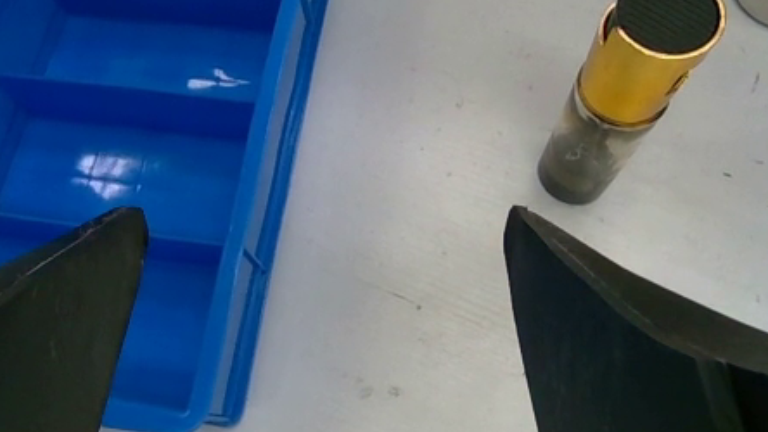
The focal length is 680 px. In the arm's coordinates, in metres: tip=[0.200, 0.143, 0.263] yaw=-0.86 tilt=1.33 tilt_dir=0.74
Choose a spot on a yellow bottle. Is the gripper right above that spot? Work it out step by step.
Yellow bottle: at (637, 85)
Where the gripper would land: (383, 370)
Error right in the image ≈ 0.112 m
Error up in the image ≈ 0.091 m
Image right, in the arm's axes = (cos(yaw), sin(yaw)) = (cos(-0.86), sin(-0.86)) = (0.652, -0.758)
Image up, in the arm's axes = (-sin(yaw), cos(yaw)) = (0.758, 0.652)
Move = error right × image right + error up × image up = 0.112 × (0.652, -0.758) + 0.091 × (0.758, 0.652) = (0.142, -0.026) m
Target = tip + move = (0.200, 0.143) + (0.142, -0.026) = (0.342, 0.117) m
Length of the move = √(0.142² + (-0.026)²) = 0.144 m
Lined up (within 0.02 m)? 0.144 ≥ 0.02, so no
